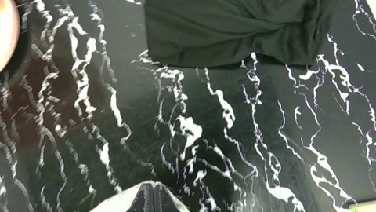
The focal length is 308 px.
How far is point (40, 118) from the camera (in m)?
0.46
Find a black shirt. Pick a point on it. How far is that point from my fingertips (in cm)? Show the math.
Where the fingertips would meet: pixel (153, 192), depth ≈ 14.9 cm
Black shirt: pixel (240, 8), depth ≈ 36.0 cm
Ahead = object depth - fingertip depth = 36.0 - 14.9 = 21.1 cm
Right of the fingertips ≈ 10.0 cm
Down from the fingertips ≈ -18.9 cm
Straight-line distance = √(ahead² + right² + down²) = √(21.1² + 10.0² + (-18.9)²) = 30.0 cm
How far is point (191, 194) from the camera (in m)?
0.41
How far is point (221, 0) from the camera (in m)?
0.36
